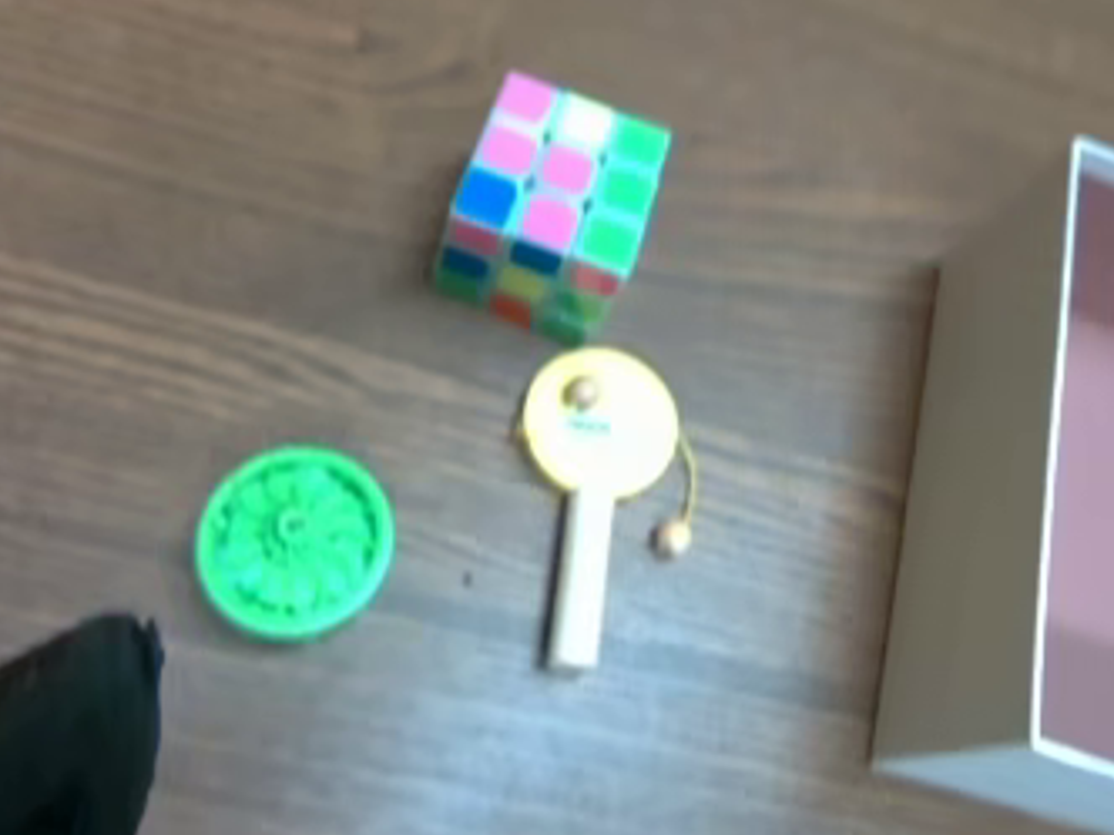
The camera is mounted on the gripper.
If the pastel puzzle cube at (562, 182) should be pushed away from the green ribbed toy, do the fingers go on its right or left side in the camera image? Answer in JSON.
=> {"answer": "left"}
Would a gripper entering from the left border of the photo reach the green ribbed toy sooner than one entering from the right border? Answer in JSON.
=> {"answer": "yes"}
